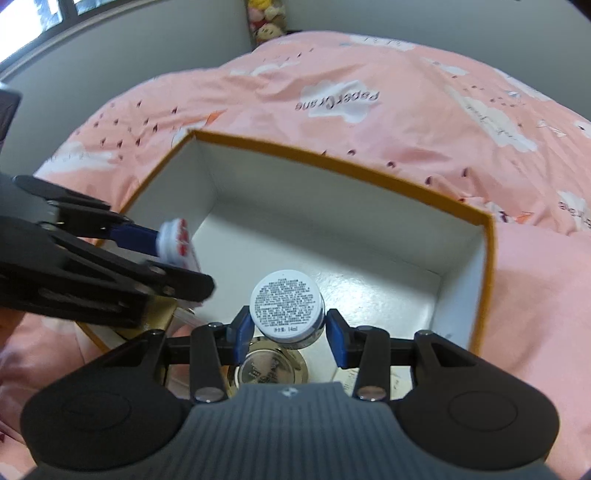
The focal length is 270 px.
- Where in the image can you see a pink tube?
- I don't see a pink tube.
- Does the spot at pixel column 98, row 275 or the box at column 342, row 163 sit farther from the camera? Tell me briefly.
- I think the box at column 342, row 163.
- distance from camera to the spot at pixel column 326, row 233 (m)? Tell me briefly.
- The camera is 0.31m from the spot at pixel column 326, row 233.
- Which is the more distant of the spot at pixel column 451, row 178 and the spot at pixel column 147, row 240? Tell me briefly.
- The spot at pixel column 451, row 178 sits farther back.
